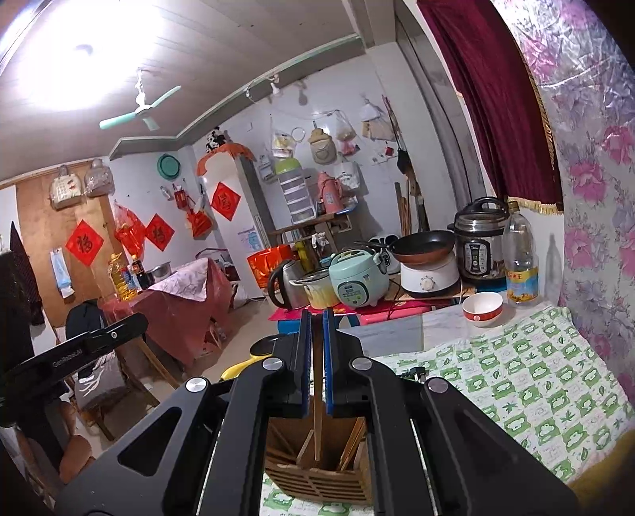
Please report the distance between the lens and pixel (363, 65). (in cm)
185.9
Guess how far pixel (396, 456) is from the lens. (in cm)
3.9
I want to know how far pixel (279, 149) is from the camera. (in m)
2.423
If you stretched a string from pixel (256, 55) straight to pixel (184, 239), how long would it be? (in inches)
87.8
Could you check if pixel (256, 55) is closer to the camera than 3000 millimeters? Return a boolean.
true
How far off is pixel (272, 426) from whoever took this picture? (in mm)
270
